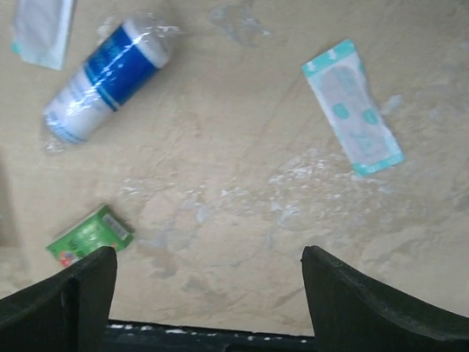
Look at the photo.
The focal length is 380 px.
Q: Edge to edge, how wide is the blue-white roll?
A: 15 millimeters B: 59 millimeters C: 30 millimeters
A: C
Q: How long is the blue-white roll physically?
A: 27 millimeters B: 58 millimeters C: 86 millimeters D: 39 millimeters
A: C
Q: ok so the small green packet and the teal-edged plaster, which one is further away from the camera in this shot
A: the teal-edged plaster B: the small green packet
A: B
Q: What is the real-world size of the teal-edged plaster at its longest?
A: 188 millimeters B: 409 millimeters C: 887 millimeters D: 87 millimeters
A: D
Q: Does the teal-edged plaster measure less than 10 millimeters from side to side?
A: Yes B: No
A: B
